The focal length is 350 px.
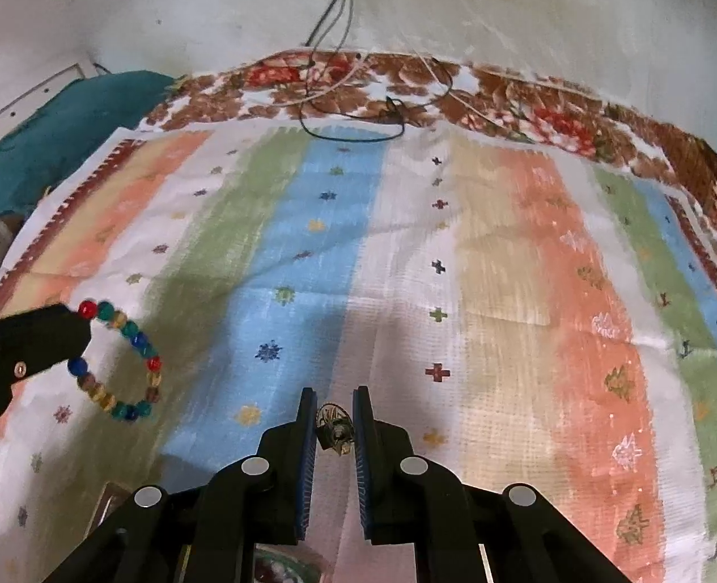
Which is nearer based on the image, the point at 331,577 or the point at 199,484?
the point at 331,577

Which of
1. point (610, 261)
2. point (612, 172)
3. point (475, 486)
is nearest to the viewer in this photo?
point (475, 486)

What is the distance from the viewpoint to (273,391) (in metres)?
0.261

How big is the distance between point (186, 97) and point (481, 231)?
780 mm

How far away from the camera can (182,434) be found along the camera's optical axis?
9.13 inches

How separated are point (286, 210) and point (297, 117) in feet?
1.041

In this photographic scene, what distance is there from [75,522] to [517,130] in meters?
0.857

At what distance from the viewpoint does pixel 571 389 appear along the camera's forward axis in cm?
25.3

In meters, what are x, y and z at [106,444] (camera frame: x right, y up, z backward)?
(-0.210, -0.124, -0.213)

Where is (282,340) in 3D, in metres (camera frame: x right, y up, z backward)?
(-0.065, -0.042, -0.293)

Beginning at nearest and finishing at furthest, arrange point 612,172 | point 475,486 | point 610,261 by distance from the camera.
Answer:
point 475,486
point 610,261
point 612,172

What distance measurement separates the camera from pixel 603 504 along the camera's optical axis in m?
0.185

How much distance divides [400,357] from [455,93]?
2.060ft

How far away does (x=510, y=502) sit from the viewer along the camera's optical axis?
0.060 meters

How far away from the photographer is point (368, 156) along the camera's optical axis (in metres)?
0.497

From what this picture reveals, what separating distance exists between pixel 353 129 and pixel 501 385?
49.2 centimetres

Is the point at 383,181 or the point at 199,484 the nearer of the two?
the point at 199,484

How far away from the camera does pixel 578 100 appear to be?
63.9cm

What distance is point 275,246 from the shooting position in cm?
37.2

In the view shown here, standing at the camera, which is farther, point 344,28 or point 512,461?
point 344,28

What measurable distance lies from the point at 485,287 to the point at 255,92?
2.269 ft

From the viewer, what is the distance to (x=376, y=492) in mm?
70

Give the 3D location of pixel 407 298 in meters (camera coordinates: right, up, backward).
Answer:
(0.045, -0.006, -0.317)
